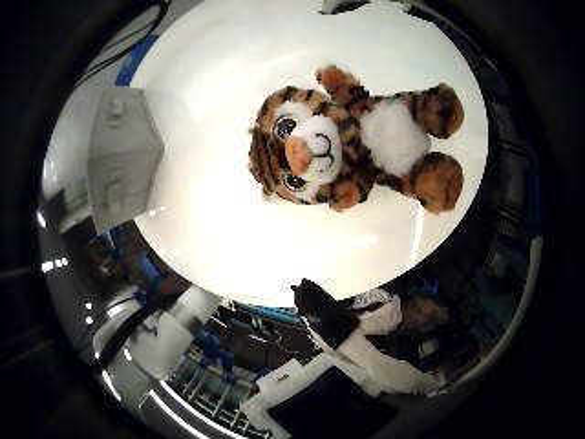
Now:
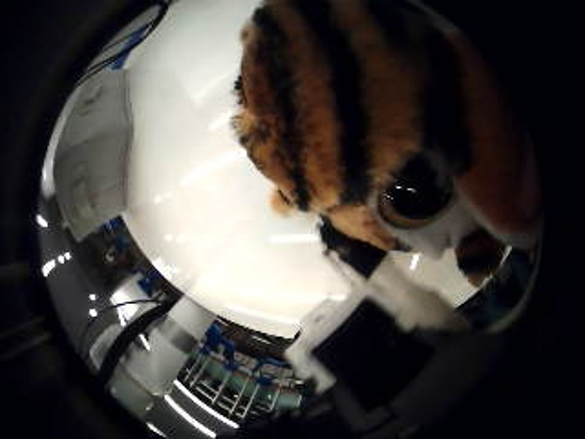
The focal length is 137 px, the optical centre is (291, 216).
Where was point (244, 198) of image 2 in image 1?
[250, 197]
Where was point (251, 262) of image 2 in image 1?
[252, 234]
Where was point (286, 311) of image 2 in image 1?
[273, 272]
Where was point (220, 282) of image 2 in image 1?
[230, 256]
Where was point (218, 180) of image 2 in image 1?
[237, 189]
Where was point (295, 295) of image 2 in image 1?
[277, 254]
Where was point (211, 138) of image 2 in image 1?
[234, 168]
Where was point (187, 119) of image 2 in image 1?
[219, 156]
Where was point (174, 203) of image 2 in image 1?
[205, 203]
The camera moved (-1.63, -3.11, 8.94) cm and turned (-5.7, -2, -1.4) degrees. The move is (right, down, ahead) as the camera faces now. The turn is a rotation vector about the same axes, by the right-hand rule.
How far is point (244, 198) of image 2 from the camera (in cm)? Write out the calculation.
Match in image 1: (250, 197)
Lens distortion: small
With the camera's turn undone = (250, 197) rotated by (5.7, 2, 1.4) degrees = (255, 182)
Disparity in y = 182 - 198 = -16 px
Pixels from centre = 182 - 216 = -34 px
Depth = (focal length * move down - pixels from centre * move ahead) / disparity = (137 * (-3.11) - (-34) * 8.94) / (-16) = (-426.07 - (-303.96)) / (-16) = -122.11 / (-16) = 7.6 cm
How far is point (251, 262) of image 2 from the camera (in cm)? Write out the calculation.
Match in image 1: (252, 234)
Lens distortion: small
With the camera's turn undone = (252, 234) rotated by (5.7, 2, 1.4) degrees = (257, 219)
Disparity in y = 219 - 262 = -43 px
Pixels from centre = 219 - 216 = 3 px
Depth = (focal length * move down - pixels from centre * move ahead) / disparity = (137 * (-3.11) - 3 * 8.94) / (-43) = (-426.07 - 26.82) / (-43) = -452.89 / (-43) = 10.5 cm
